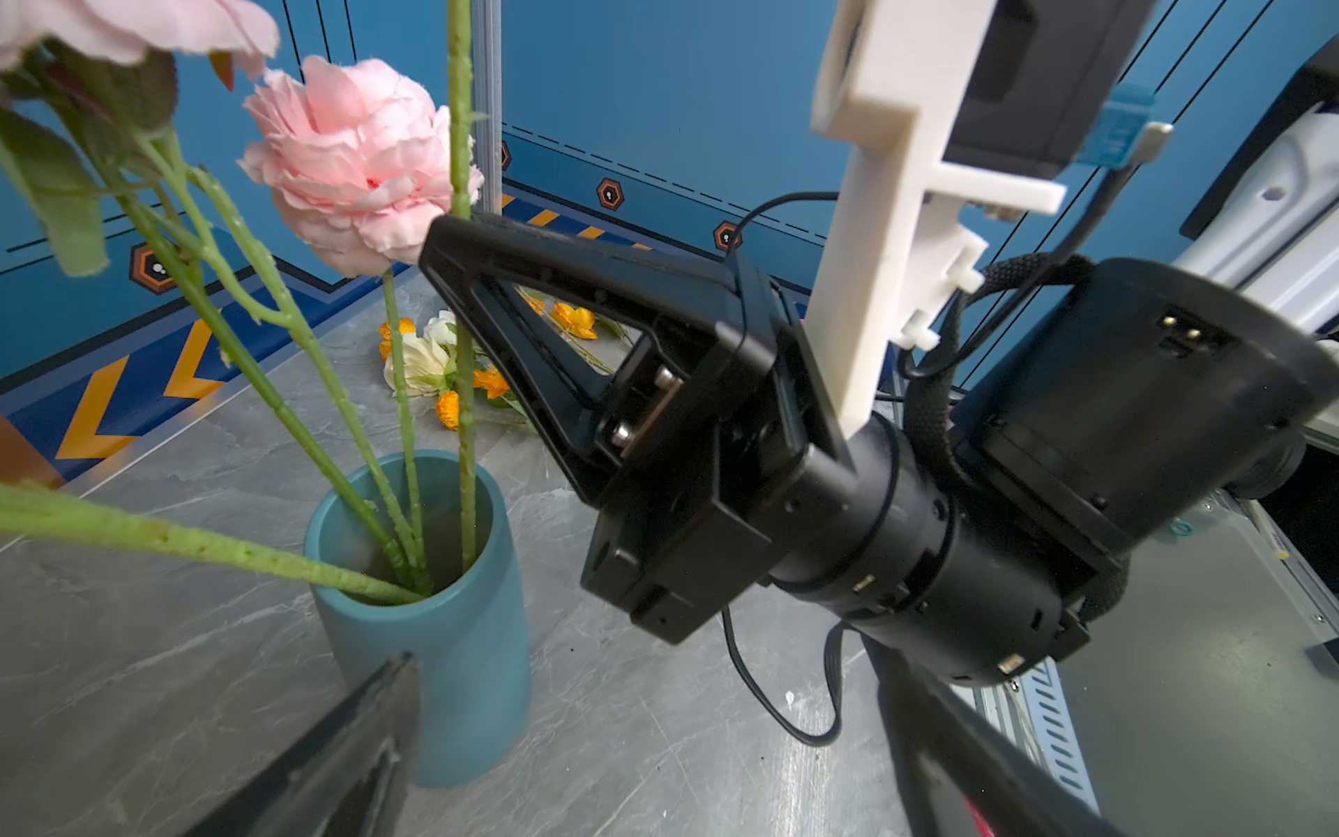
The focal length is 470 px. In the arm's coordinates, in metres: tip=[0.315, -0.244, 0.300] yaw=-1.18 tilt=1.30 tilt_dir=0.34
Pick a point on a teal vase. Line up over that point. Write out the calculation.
Teal vase: at (434, 637)
Where the gripper would land: below the image
Gap right in the image: about -0.064 m
Gap up in the image: about 0.042 m
Image right, in the arm's axes = (cos(yaw), sin(yaw)) = (cos(-1.18), sin(-1.18)) = (0.381, -0.925)
Image up, in the arm's axes = (-sin(yaw), cos(yaw)) = (0.925, 0.381)
Move = gap right * image right + gap up * image up = -0.064 * (0.381, -0.925) + 0.042 * (0.925, 0.381) = (0.014, 0.075) m
New position = tip + move = (0.315, -0.244) + (0.014, 0.075) = (0.329, -0.169) m
Length of the move = sqrt(0.014^2 + 0.075^2) = 0.076 m
Lined up before moving (within 0.02 m)? 0.076 >= 0.02, so no
